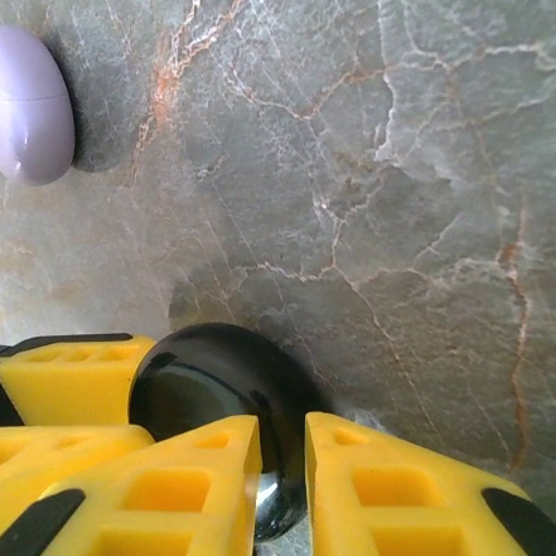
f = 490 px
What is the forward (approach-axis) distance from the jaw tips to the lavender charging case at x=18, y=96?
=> roughly 2.9 in
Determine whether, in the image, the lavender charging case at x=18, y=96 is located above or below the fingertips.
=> above
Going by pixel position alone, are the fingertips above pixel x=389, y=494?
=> yes
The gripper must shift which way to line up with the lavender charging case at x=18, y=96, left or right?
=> left
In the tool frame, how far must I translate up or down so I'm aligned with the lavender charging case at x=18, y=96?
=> 2.0 in up
